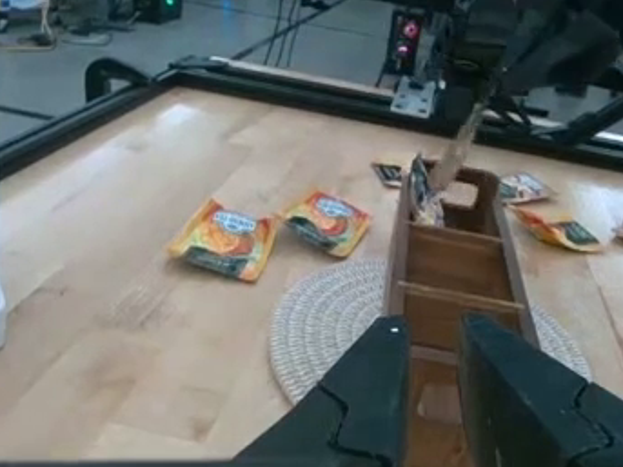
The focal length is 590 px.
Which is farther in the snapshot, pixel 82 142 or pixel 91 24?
pixel 91 24

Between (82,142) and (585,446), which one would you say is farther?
(82,142)

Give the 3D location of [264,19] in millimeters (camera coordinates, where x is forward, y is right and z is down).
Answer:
(4048, -313, -1464)

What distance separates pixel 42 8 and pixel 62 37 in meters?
0.23

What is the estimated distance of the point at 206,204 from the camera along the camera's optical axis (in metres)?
0.47

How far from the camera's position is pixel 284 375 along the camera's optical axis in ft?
1.10

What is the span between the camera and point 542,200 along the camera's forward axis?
0.59 meters

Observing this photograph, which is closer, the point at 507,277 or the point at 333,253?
the point at 507,277

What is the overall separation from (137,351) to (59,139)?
11.65 inches

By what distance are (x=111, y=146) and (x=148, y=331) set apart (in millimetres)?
277

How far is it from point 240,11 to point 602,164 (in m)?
3.90

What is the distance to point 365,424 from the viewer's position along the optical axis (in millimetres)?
65

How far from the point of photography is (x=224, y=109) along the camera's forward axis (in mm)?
707

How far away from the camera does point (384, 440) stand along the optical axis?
6.2cm

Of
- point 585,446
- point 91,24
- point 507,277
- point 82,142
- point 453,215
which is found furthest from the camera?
point 91,24

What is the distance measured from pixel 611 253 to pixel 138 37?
132.35 inches

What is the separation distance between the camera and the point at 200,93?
748 mm

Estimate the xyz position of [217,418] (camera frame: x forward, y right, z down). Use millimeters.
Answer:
(305, -47, 94)

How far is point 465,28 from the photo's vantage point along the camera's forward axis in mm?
664

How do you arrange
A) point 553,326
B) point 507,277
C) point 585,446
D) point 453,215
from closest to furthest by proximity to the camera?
point 585,446 < point 507,277 < point 553,326 < point 453,215

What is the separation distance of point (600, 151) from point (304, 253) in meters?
0.45

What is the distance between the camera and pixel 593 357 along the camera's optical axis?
37.5 centimetres

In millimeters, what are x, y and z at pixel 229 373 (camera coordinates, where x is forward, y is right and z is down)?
(333, -44, 77)
